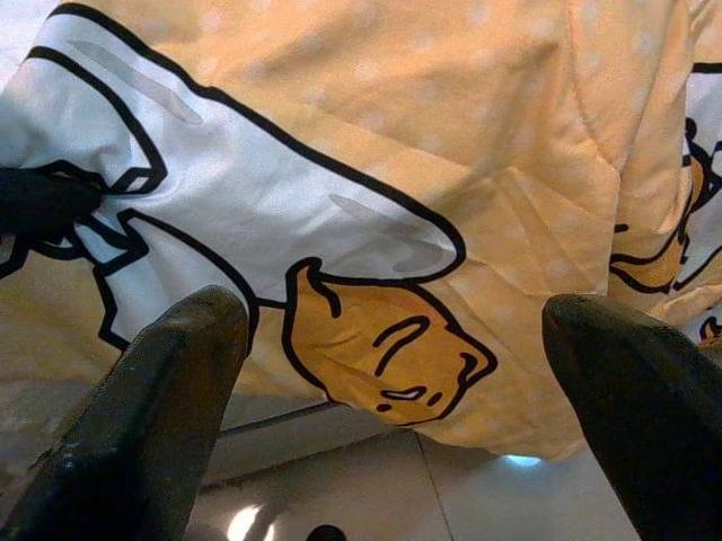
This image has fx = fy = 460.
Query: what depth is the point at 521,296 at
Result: around 26.2 cm
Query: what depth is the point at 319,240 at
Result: around 22.9 cm
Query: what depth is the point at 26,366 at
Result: around 23.5 cm
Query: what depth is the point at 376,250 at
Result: around 24.1 cm
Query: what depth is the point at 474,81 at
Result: around 21.1 cm
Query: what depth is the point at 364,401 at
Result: around 32.5 cm
